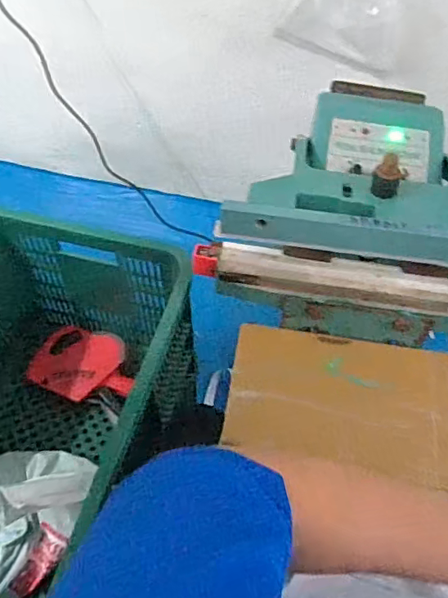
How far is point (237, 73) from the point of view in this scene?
120.6 centimetres

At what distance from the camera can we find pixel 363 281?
0.623m

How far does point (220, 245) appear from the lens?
647mm

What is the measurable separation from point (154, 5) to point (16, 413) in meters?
0.870

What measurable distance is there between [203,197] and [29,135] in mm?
549

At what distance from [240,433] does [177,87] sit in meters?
0.957

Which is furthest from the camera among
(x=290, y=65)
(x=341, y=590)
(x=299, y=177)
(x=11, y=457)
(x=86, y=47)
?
(x=86, y=47)

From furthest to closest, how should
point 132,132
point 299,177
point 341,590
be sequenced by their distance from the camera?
point 132,132
point 299,177
point 341,590

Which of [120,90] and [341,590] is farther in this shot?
[120,90]

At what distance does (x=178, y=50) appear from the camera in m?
1.213

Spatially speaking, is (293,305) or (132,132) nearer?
(293,305)

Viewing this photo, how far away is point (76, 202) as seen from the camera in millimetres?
1520

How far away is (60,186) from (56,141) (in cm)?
13.4

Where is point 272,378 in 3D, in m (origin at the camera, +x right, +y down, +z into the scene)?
(0.064, 0.096, 0.667)

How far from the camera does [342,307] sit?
650 millimetres

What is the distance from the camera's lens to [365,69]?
3.410ft

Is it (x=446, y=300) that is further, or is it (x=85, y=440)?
(x=85, y=440)

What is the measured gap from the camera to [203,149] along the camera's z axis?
4.645 feet

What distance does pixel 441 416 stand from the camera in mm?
632

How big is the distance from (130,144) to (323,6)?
2.186 feet

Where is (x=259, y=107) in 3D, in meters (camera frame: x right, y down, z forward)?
(0.090, -0.467, 1.253)

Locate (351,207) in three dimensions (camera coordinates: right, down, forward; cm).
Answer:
(14.6, -10.5, 58.3)

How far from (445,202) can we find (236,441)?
0.364 meters
